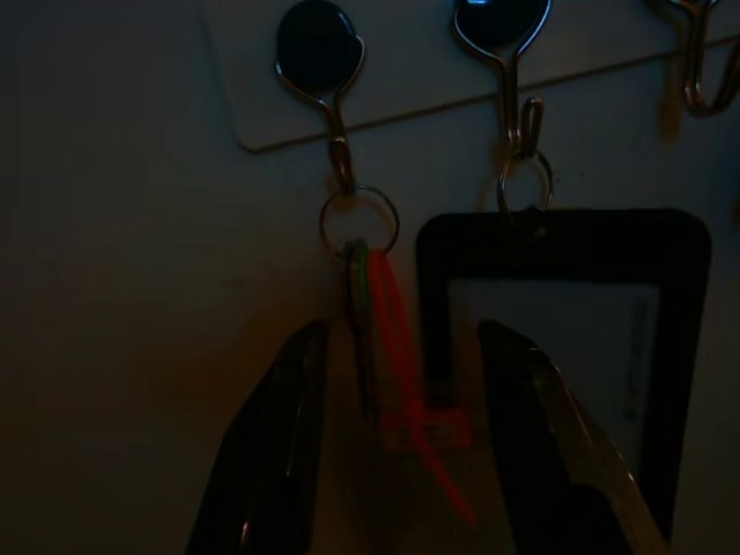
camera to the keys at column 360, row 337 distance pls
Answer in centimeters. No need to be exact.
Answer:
About 13 centimeters.
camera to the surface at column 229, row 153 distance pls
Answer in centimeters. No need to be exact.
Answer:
About 13 centimeters.
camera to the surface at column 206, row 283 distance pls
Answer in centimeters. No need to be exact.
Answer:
About 14 centimeters.
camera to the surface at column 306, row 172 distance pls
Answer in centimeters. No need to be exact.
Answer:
About 13 centimeters.
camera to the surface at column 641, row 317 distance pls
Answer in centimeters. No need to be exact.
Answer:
About 12 centimeters.
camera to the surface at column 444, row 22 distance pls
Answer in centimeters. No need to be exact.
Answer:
About 11 centimeters.
